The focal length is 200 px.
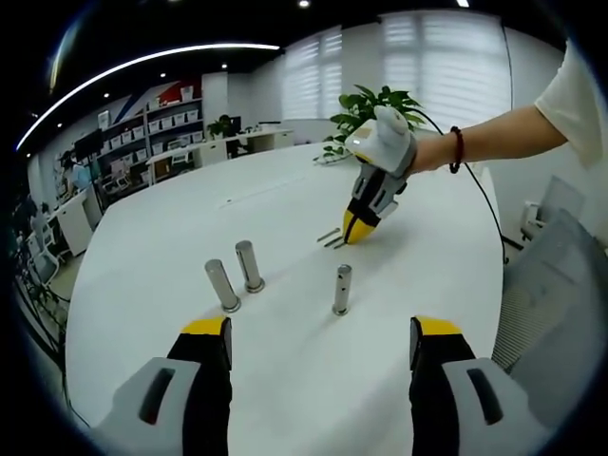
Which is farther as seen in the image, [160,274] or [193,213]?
[193,213]

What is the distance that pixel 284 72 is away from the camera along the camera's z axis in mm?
3251

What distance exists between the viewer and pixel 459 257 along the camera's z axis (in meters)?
0.280

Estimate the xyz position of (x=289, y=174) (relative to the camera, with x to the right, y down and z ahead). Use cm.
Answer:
(-9.6, -19.7, 66.5)

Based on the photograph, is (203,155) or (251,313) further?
(203,155)

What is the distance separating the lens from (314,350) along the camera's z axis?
0.173m

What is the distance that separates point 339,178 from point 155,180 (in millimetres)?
4807

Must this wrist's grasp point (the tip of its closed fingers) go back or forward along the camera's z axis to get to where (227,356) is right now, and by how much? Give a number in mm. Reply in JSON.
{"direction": "back", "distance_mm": 39}

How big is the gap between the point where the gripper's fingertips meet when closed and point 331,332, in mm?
88

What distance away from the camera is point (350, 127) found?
0.791m

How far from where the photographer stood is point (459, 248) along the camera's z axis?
30.3 centimetres

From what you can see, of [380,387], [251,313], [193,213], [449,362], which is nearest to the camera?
[449,362]

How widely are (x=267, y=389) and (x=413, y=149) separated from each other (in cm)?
31.6

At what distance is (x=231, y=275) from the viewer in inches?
10.16

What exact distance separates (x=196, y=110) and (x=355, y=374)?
18.458 ft

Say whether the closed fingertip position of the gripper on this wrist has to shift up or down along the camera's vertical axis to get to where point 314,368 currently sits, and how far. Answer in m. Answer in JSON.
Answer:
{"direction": "down", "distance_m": 0.068}

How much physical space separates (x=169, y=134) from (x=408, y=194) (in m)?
5.330

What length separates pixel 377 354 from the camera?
0.539 ft

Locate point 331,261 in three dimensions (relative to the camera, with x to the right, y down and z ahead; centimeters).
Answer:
(2.0, 4.3, 28.6)

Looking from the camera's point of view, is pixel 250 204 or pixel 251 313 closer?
pixel 251 313

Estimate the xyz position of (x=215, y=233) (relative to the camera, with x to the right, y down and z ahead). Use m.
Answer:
(-0.197, 0.003, 0.352)

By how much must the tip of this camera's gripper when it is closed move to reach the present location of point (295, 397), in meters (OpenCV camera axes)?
(-0.022, 0.085, 0.013)

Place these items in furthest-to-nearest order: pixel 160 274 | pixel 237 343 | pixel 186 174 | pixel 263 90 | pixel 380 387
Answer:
pixel 263 90 > pixel 186 174 > pixel 160 274 > pixel 237 343 > pixel 380 387

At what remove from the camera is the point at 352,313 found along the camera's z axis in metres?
0.209

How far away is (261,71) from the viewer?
3.758m

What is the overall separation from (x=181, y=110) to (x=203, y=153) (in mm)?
2669

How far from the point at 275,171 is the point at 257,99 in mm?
4972
